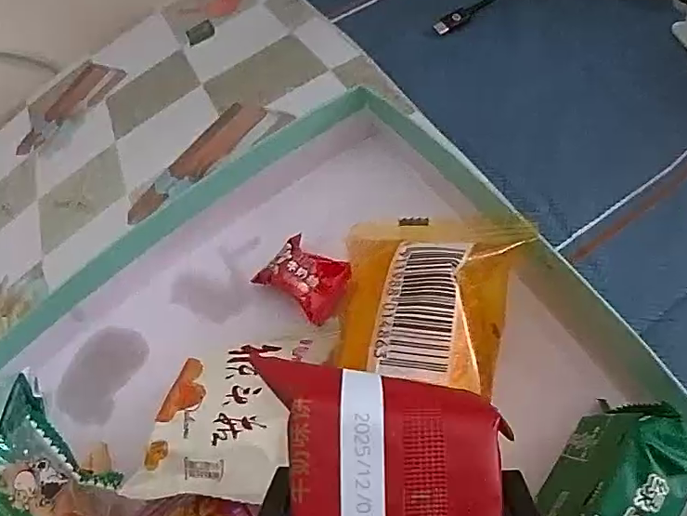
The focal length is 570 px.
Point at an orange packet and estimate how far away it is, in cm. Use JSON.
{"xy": [427, 301], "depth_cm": 17.0}
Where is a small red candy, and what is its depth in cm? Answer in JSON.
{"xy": [302, 277], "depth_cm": 22.2}
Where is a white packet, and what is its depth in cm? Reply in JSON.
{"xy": [215, 412], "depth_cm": 18.0}
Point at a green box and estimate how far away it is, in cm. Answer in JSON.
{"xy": [623, 494], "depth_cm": 13.2}
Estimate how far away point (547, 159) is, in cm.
24.4
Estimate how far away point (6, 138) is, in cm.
36.5
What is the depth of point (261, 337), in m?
0.23
